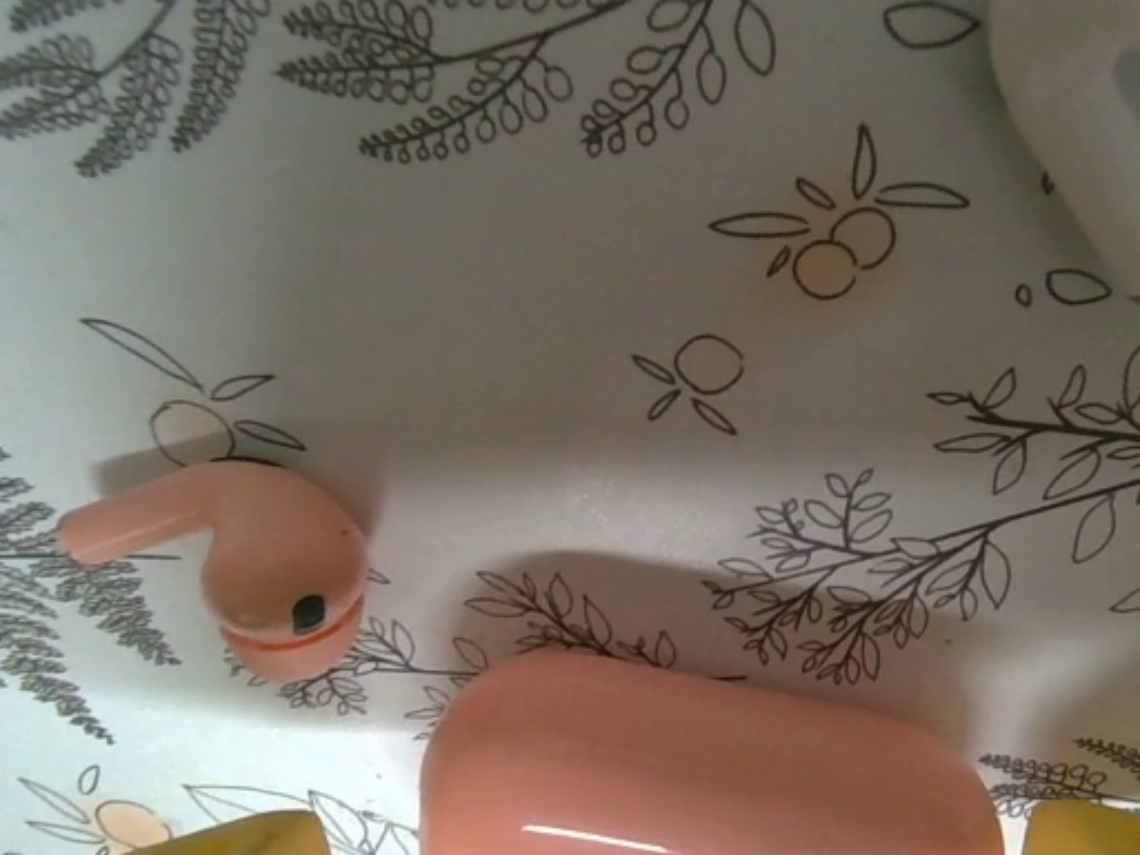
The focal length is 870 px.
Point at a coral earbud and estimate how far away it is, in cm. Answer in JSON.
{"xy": [287, 558], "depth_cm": 7.8}
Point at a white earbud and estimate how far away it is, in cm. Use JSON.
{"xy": [1063, 36], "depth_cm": 5.6}
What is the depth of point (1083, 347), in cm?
7.3
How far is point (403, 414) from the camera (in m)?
0.082
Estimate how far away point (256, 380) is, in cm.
8.2
